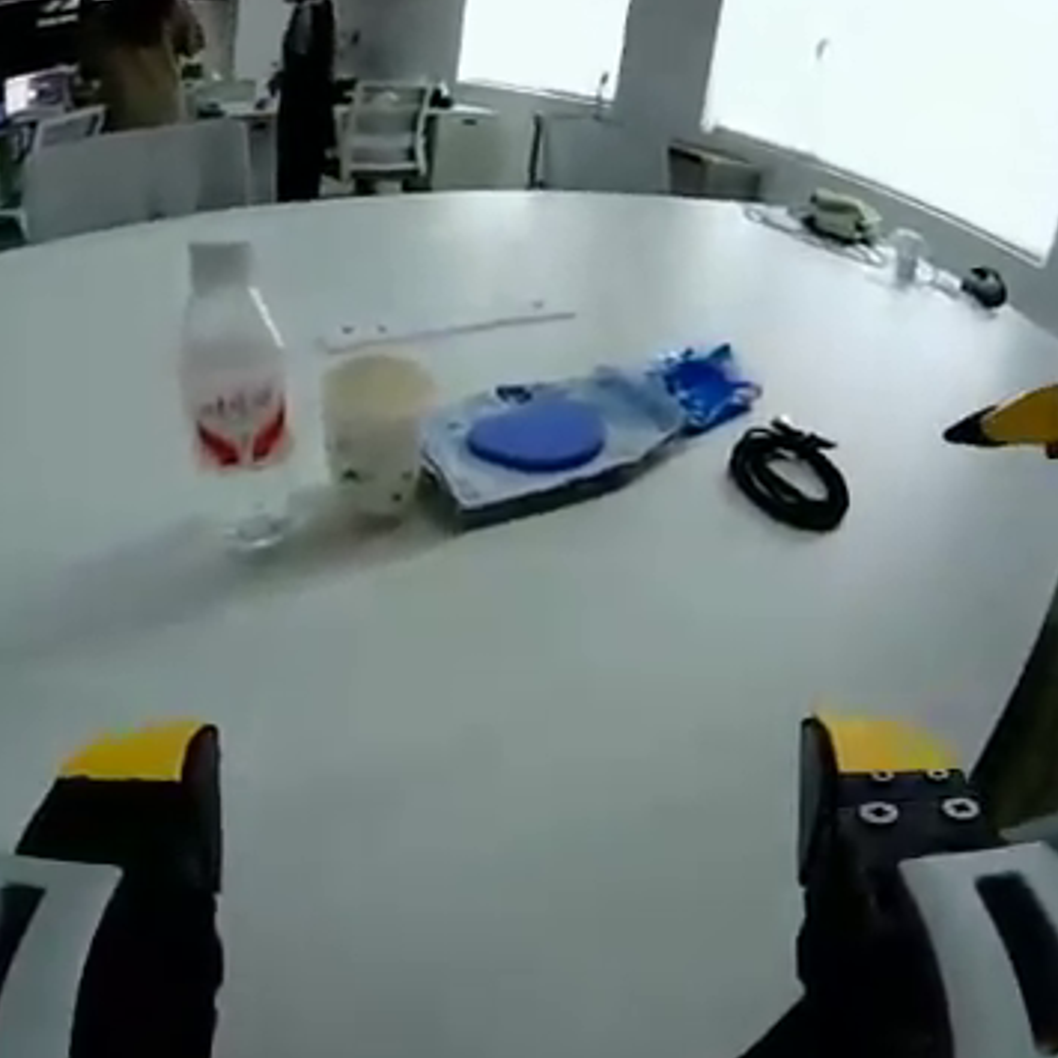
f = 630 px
Input: the cream paper cup near (374,430), width
In cm, please. Tell me briefly.
Output: About 5.4 cm across.
Input: How big is the cream paper cup near (374,430) along its longest side? In cm, please. Tell me briefly.
Output: Somewhere around 10.0 cm.
